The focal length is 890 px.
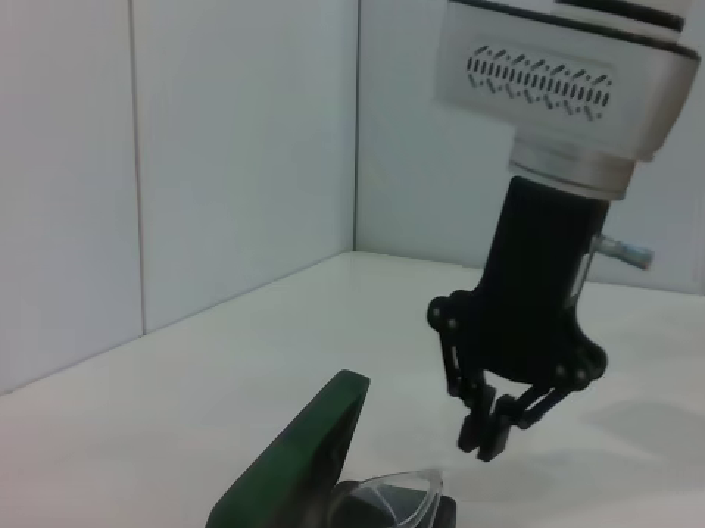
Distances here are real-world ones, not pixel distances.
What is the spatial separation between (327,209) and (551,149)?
0.597m

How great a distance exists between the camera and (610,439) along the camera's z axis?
0.571m

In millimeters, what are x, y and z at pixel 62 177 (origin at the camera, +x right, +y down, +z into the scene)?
(-199, -60, 620)

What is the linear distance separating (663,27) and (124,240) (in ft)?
1.469

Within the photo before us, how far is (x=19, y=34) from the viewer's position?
56.7 centimetres

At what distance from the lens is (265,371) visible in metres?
0.672

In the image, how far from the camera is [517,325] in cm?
42.6

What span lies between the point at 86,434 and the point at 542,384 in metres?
0.293

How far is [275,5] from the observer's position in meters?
0.822

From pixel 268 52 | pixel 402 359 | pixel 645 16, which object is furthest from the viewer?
pixel 268 52

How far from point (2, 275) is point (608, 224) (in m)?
0.603

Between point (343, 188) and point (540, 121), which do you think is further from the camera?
point (343, 188)

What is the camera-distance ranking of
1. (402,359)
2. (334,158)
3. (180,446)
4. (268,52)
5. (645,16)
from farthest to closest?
(334,158), (268,52), (402,359), (180,446), (645,16)

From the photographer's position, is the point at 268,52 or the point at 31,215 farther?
the point at 268,52

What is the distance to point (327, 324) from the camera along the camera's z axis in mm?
787

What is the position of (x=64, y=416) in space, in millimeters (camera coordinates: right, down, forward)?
(-187, 99, 585)

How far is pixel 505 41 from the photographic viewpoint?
380mm

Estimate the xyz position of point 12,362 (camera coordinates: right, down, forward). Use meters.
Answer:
(-0.229, 0.067, 0.611)

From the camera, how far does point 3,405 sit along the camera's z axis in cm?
59.9

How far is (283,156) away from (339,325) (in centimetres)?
19.4

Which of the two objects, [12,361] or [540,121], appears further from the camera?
[12,361]

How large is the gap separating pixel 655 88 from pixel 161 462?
341 mm

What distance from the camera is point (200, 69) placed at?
0.738 meters
